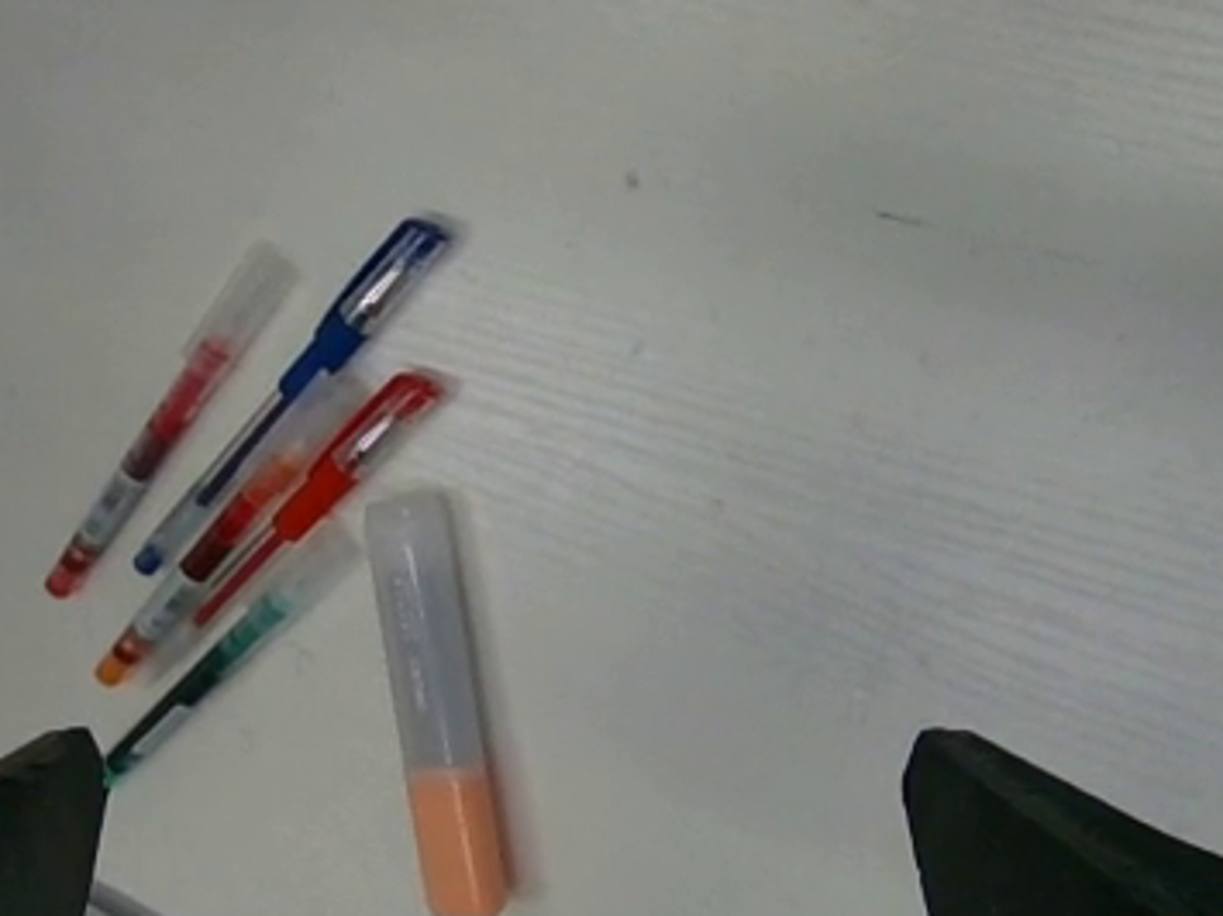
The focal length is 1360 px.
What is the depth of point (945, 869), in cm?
13.6
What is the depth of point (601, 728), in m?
0.352
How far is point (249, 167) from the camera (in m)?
0.362
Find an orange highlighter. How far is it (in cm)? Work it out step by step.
Location: (435, 704)
Edge pixels: (393, 716), (485, 700)
Span in the image = sqrt((485 - 393)^2 + (716 - 700)^2) = 93 px
Physical span: about 2.6 cm
Depth = focal length * physical span / span in the image = 1360 * 2.6 / 93 = 38.0 cm
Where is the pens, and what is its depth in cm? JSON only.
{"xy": [260, 466], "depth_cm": 37.9}
